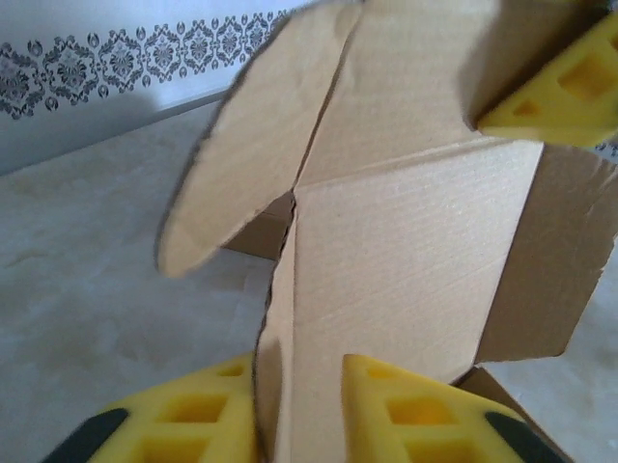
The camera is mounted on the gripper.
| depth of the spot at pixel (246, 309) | 0.307 m |
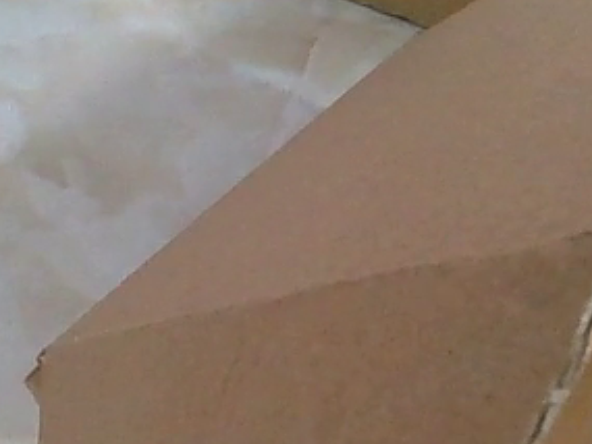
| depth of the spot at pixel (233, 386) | 0.099 m |
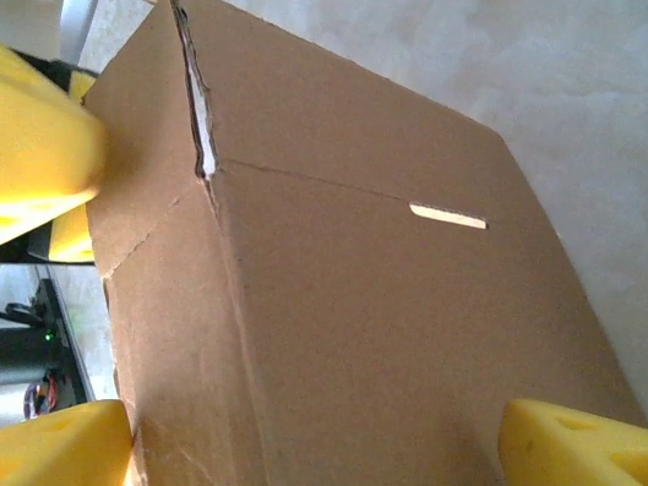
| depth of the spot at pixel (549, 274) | 0.170 m |
